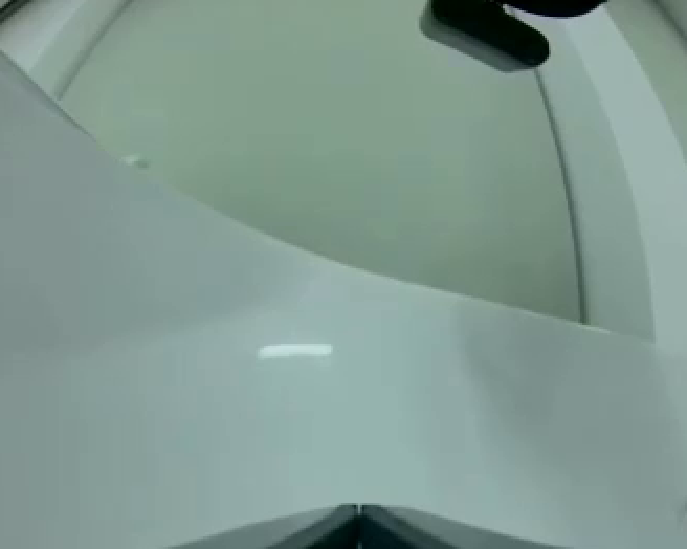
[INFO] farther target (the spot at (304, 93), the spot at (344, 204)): spot at (304, 93)
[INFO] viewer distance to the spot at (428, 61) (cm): 78.0
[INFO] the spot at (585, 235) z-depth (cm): 60.0
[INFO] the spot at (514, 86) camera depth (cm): 73.6
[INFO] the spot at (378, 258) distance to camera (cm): 58.2
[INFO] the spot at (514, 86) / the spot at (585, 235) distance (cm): 43.2
